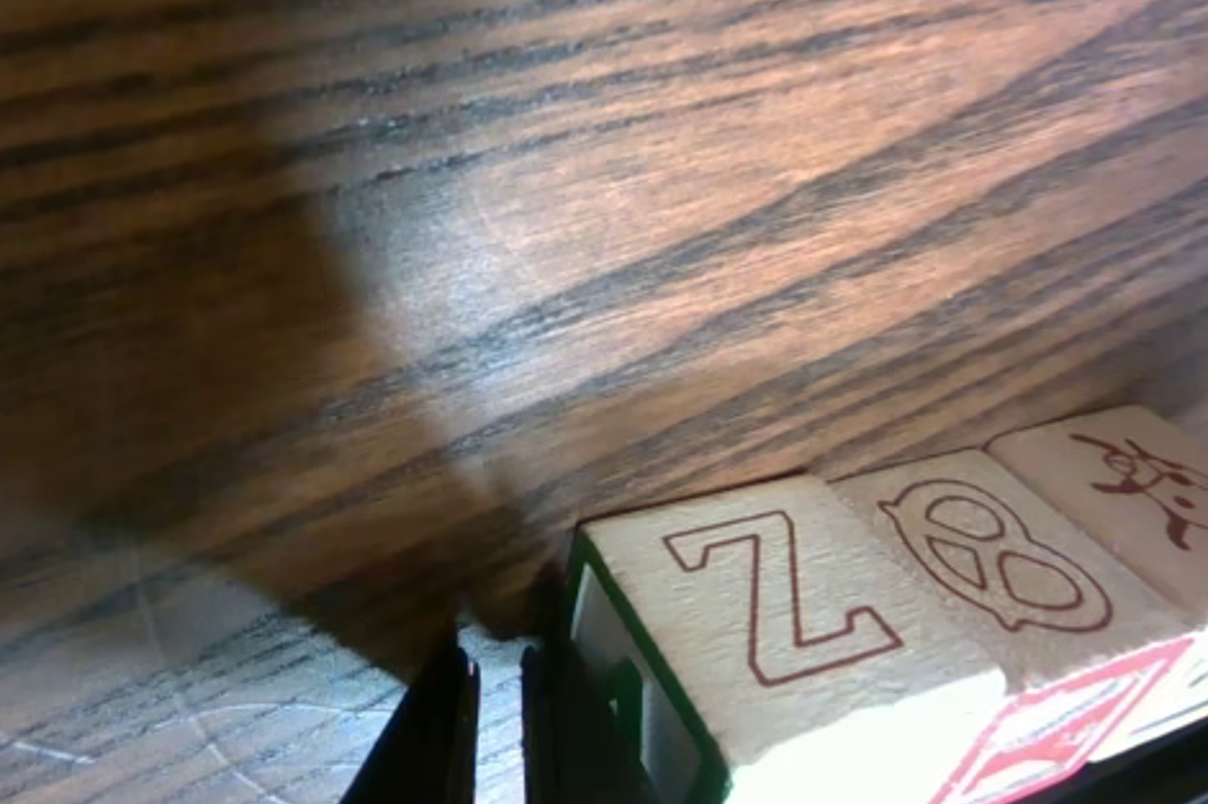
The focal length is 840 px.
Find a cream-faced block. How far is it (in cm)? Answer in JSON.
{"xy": [1080, 633], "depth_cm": 8.2}
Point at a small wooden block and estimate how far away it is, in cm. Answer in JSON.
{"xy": [1199, 530], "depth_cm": 9.5}
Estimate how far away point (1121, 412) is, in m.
0.113
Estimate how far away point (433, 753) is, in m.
0.067
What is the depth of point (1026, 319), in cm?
9.4
